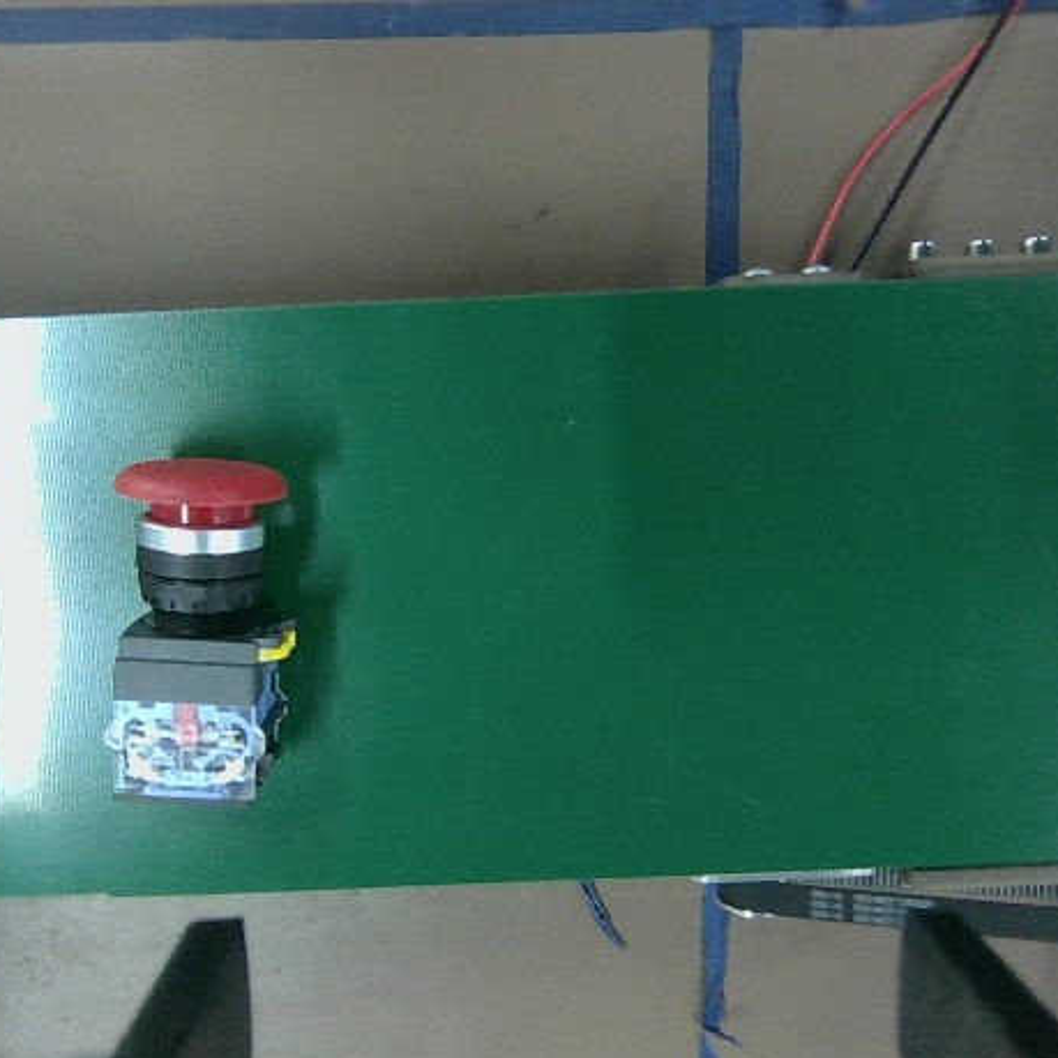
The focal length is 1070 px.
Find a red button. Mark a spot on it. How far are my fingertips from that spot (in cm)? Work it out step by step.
Where the fingertips would meet: pixel (567, 939), depth ≈ 16.0 cm
Red button: pixel (190, 489), depth ≈ 24.7 cm
Forward = object depth - fingertip depth = 24.7 - 16.0 = 8.7 cm
Right of the fingertips ≈ -8.1 cm
Down from the fingertips ≈ -7.2 cm
Distance = √(forward² + right² + down²) = √(8.7² + (-8.1)² + (-7.2)²) = 13.9 cm
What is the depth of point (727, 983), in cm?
36.3
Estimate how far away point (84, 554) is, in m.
0.271
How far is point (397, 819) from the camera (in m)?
0.278
